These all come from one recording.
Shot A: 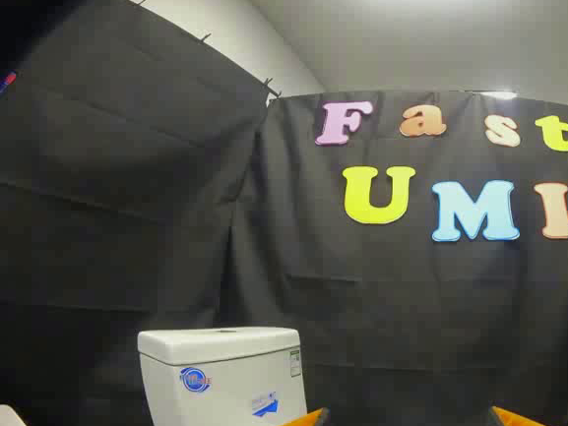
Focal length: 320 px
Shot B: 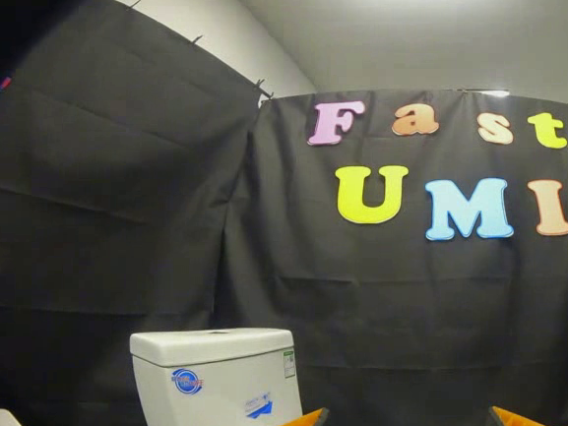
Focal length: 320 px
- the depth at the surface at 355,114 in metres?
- 1.62 meters
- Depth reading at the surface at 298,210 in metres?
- 1.38 meters
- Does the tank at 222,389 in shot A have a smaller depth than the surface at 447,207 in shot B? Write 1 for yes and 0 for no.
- 1
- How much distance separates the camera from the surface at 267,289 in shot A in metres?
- 1.29 meters
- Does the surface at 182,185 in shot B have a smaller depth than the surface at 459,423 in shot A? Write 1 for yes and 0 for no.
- 0
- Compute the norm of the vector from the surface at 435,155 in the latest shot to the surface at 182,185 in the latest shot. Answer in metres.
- 1.10 meters
